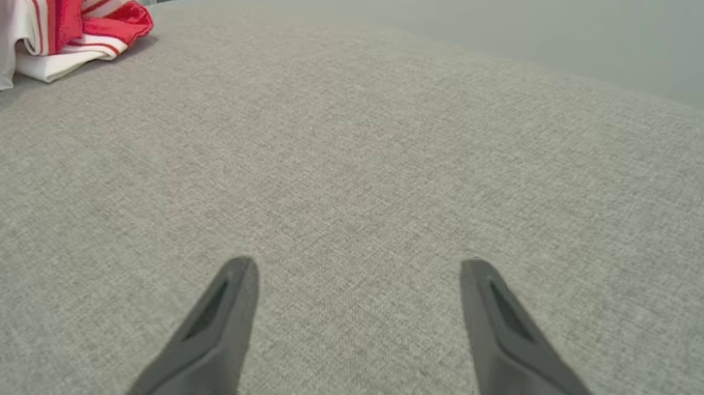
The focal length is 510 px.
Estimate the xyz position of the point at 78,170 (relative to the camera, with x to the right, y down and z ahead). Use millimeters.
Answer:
(-129, -13, 238)

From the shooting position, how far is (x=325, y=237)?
0.19 meters

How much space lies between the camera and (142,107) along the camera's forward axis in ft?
0.95

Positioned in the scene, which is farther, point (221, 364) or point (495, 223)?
point (495, 223)

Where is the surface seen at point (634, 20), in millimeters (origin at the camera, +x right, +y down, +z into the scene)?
(292, -183, 542)

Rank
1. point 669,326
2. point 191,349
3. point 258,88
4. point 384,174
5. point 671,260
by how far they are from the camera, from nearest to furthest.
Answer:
1. point 191,349
2. point 669,326
3. point 671,260
4. point 384,174
5. point 258,88

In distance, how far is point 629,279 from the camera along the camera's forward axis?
0.541 feet

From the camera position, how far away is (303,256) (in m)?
0.18

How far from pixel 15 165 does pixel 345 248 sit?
0.18m

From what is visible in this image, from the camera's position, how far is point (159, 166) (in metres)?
0.23

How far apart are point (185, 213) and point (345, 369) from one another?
10.1cm

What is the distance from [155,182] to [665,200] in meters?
0.21

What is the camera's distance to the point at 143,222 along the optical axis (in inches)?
8.00

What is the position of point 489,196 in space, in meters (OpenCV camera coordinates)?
(0.054, 0.000, 0.203)

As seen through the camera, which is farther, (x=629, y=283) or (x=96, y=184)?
(x=96, y=184)

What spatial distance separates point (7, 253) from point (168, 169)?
0.07m

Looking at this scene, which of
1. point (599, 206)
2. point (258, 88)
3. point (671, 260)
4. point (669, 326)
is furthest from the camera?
point (258, 88)

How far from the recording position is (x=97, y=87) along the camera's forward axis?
1.041 feet

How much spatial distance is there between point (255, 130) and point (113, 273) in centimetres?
10.4

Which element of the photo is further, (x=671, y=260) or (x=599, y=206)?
(x=599, y=206)

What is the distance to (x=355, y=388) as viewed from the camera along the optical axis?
13.8cm

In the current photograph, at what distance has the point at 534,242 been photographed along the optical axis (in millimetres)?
181

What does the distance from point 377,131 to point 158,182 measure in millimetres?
104
